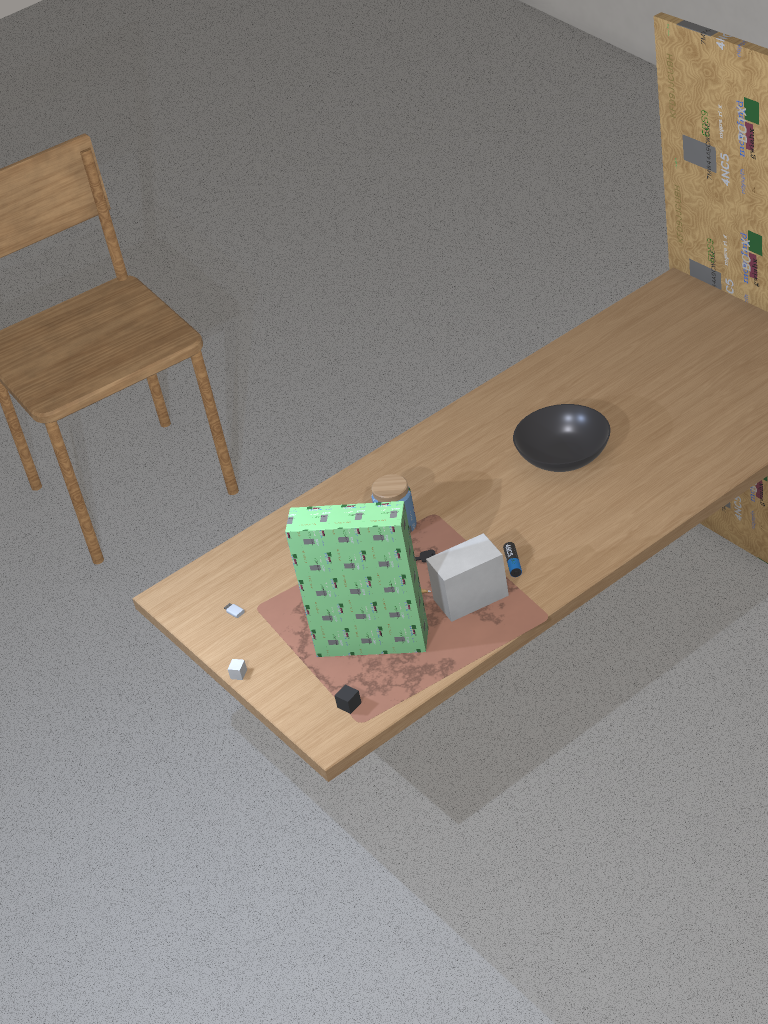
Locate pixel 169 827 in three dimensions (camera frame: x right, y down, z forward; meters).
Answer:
(-0.437, 0.643, 3.634)

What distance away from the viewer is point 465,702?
12.378 feet

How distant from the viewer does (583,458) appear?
316.7 centimetres

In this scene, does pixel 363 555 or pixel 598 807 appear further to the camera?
pixel 598 807

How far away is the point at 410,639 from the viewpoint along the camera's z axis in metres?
2.913

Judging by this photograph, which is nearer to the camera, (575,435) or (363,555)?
(363,555)

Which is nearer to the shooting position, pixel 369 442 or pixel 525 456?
pixel 525 456

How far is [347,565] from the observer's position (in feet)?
9.249

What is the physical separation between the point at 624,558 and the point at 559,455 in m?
0.309

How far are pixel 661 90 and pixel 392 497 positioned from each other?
998mm

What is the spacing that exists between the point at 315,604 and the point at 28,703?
4.340 ft

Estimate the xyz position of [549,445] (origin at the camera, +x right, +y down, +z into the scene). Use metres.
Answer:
(0.305, -0.123, 3.288)

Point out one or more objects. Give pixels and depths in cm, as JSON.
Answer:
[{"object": "cube", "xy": [347, 699], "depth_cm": 283.5}, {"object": "block", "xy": [237, 669], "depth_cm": 293.5}]

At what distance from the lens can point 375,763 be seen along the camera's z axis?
12.075 feet

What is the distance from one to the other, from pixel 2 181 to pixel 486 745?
5.635 feet

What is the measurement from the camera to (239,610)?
3.068 metres

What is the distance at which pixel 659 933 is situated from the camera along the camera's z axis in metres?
3.254

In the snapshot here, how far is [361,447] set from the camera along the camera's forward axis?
4.506 m
